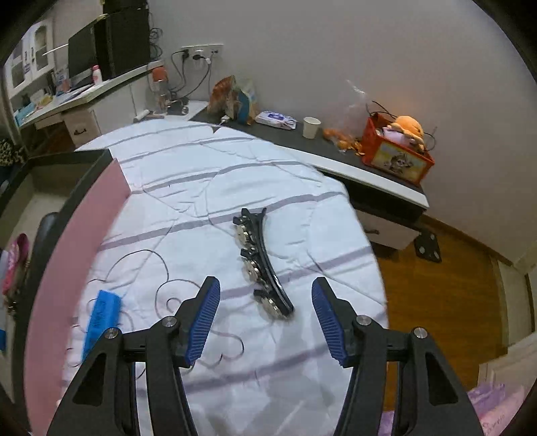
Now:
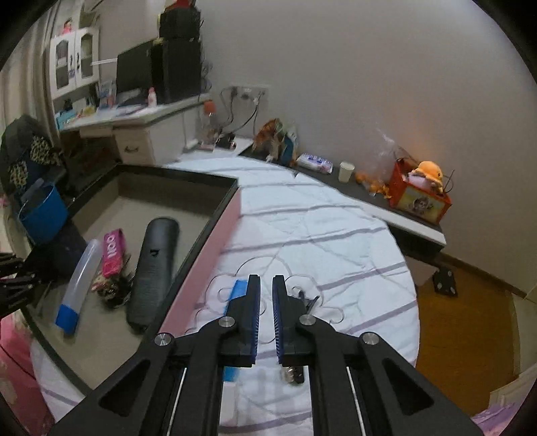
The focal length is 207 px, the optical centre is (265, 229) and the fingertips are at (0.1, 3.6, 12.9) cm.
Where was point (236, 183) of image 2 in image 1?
[106, 156]
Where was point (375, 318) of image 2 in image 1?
[302, 352]
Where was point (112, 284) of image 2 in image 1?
[9, 301]
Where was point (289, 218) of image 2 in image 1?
[186, 189]
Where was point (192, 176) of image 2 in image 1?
[77, 157]
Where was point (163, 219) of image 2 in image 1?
[51, 215]
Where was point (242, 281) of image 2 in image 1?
[106, 292]
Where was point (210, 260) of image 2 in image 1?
[82, 260]
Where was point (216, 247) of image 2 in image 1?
[92, 242]
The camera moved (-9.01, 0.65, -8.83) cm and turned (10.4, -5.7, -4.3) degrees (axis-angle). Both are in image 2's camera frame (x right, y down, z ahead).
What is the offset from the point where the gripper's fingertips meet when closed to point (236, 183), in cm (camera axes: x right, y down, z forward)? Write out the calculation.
Match in image 1: (106, 156)
Lens distortion: too large to triangulate
Depth by eye ~ 25.1 cm
Right of the camera ~ -3.7 cm
Down from the camera ~ -5.7 cm
Offset = (right, down, depth) - fingertips = (-3.7, -5.7, 25.1) - (0.1, 3.6, 12.9) = (-3.8, -9.3, 12.2) cm
If I closed now, would that point be between the fingertips? no
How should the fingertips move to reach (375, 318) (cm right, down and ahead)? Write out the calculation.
Match in image 1: (302, 352)
Lens distortion: significant, but it mostly cancels in the depth
Corrected for the turn = (302, 352) rotated by (-10.4, 5.7, 4.3) degrees = (318, 417)
Parallax in y = 417 - 318 = 99 px
Pixels from centre = 417 - 229 = 188 px
Depth = (focal length * move down - pixels from centre * move ahead) / parallax = (207 * 0.65 - 188 * (-8.83)) / 99 = (134.55 - (-1660.04)) / 99 = 1794.59 / 99 = 18.1 cm
Right of the camera ~ 11.5 cm
Down from the camera ~ 9.4 cm
Offset = (right, down, depth) - fingertips = (11.5, 9.4, 18.1) - (0.1, 3.6, 12.9) = (11.4, 5.8, 5.2) cm
If I closed now, would that point be between the fingertips? no
